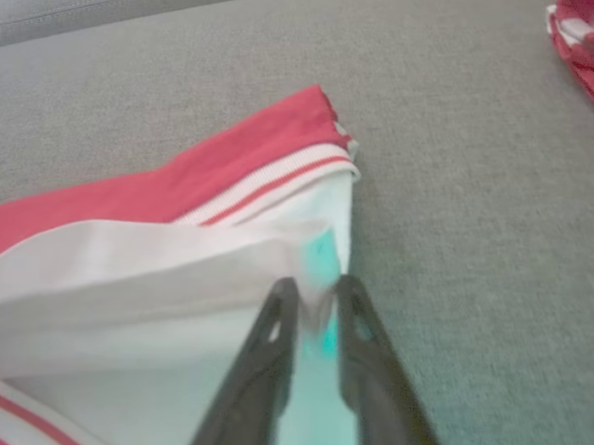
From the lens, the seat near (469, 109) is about twenty-two centimetres away.
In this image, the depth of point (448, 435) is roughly thirteen centimetres.
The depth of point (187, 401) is thirteen centimetres.
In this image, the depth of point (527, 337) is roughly fourteen centimetres.
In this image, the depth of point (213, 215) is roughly sixteen centimetres.
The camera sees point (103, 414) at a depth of fourteen centimetres.
